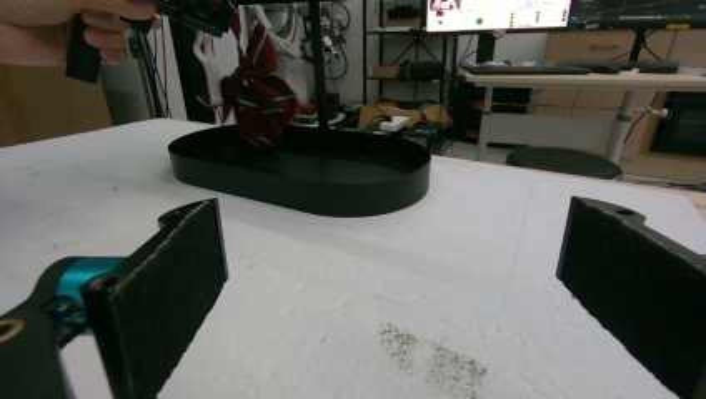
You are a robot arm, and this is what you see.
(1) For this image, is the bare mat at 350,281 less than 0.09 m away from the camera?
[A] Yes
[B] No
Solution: B
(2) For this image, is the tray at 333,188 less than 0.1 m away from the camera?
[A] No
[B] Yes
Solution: A
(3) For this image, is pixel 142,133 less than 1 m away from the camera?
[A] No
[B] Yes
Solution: B
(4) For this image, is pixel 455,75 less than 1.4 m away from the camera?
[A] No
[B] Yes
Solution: A
